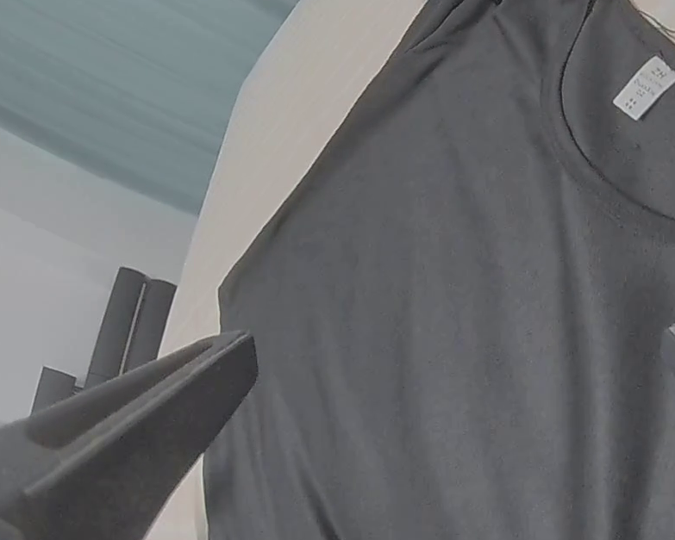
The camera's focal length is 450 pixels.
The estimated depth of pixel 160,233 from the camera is 2.81 meters.
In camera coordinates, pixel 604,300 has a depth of 0.17 meters.
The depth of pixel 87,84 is 2.08 meters.
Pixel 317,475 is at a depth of 0.33 meters.
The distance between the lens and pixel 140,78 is 2.02 meters.
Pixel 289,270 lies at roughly 0.48 meters from the camera.
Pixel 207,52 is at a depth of 1.85 meters.
